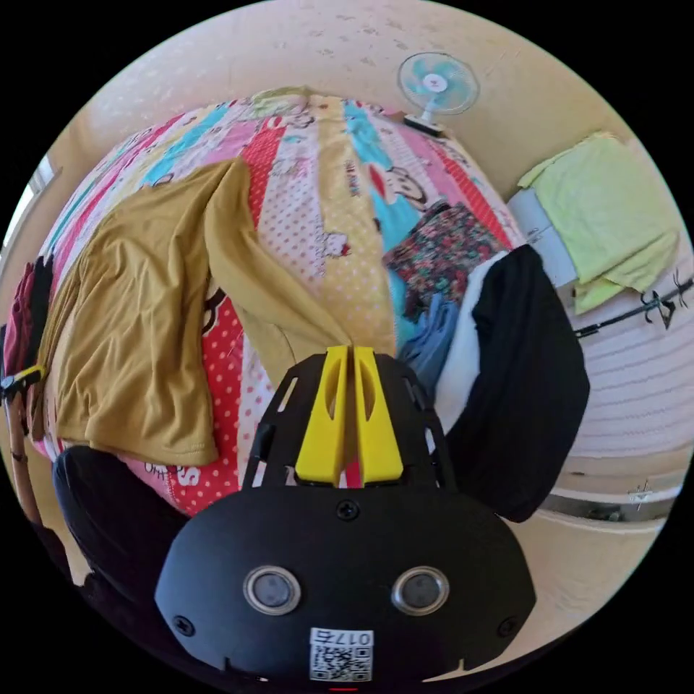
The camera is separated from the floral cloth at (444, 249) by 34 cm.
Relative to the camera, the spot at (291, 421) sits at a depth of 8 cm.
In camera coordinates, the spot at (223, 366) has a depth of 25 cm.
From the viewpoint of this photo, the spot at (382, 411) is 8 cm away.
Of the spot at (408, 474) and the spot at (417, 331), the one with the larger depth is the spot at (417, 331).
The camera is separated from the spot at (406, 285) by 33 cm.
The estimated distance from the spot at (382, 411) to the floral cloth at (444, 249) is 39 cm.
